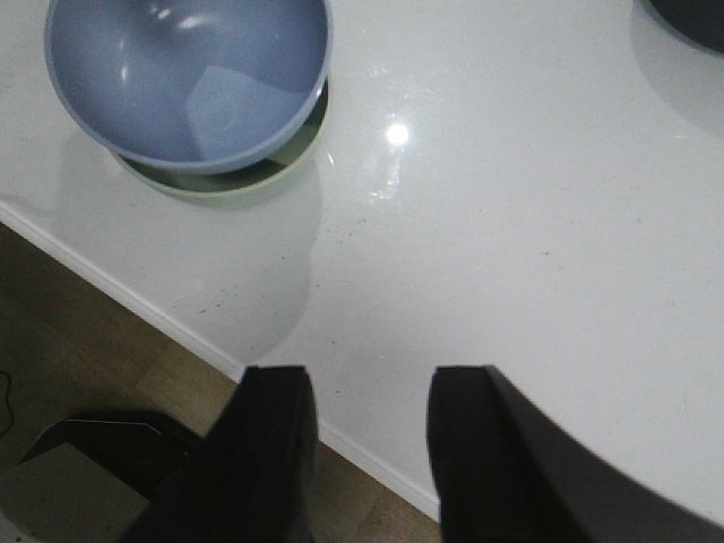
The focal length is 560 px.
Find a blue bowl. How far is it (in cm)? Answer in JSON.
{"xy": [187, 85], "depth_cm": 35.6}
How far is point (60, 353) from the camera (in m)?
1.044
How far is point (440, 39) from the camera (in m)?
0.414
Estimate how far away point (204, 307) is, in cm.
34.0
